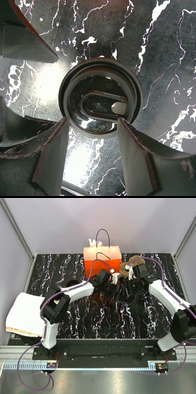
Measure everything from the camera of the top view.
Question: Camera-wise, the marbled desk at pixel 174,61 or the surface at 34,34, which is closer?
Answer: The surface at 34,34

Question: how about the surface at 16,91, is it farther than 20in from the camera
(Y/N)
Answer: N

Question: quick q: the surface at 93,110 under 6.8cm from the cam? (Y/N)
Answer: N

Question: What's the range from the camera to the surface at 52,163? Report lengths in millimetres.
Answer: ~90mm

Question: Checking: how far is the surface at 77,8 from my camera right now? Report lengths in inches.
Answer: ~9.0in

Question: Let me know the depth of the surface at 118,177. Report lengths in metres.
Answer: ~0.317m

